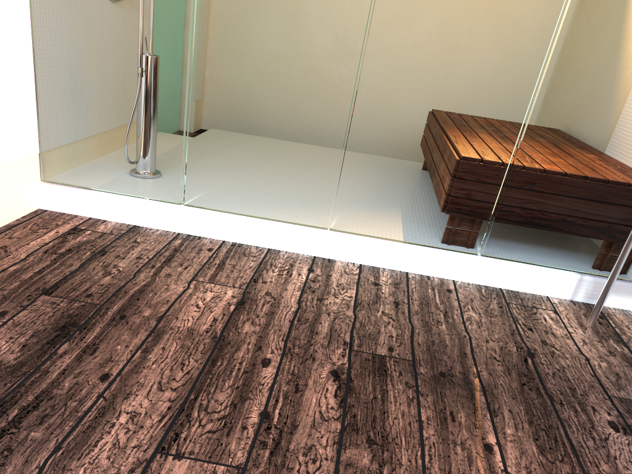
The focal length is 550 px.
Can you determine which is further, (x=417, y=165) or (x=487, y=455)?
(x=417, y=165)

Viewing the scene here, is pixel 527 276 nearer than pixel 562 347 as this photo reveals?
No

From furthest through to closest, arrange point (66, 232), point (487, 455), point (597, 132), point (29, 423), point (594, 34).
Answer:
point (66, 232) → point (597, 132) → point (594, 34) → point (487, 455) → point (29, 423)

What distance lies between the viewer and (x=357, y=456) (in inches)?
54.3

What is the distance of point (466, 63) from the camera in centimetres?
212

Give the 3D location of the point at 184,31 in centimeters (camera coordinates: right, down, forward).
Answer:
(-53, -91, 219)

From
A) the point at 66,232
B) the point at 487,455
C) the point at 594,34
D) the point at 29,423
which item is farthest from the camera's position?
the point at 66,232

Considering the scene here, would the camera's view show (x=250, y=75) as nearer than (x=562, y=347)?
No

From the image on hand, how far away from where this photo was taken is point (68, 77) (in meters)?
2.31

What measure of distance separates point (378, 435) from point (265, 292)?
811mm

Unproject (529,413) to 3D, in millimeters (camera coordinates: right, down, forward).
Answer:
(639, 463, 1640)

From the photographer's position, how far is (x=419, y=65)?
2140mm

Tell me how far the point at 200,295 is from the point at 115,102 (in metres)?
0.97

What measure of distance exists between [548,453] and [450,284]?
1.02m

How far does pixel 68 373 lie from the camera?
1.50 metres

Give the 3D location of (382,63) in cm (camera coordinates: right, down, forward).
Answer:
(26, -77, 215)

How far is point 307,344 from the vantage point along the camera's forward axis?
1808 millimetres

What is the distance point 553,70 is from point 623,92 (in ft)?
0.93

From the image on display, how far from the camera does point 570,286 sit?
242cm

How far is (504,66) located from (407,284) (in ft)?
3.11

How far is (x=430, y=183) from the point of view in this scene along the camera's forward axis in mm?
2321

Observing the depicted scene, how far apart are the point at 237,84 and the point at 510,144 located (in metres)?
1.14

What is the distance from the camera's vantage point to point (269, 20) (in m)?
2.14
